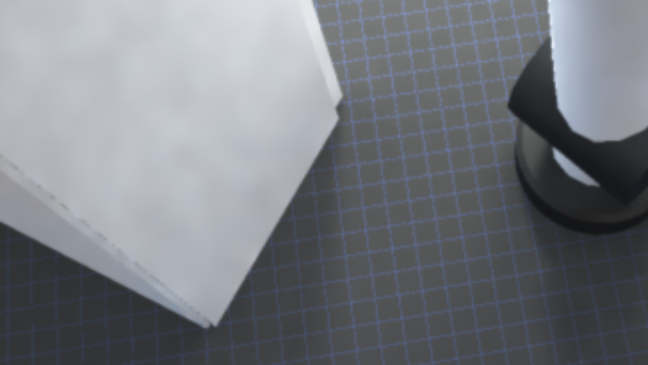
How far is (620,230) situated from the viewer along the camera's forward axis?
2.162 feet

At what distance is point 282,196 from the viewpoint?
26.99 inches

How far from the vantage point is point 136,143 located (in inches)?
18.71

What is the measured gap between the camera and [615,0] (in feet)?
1.222
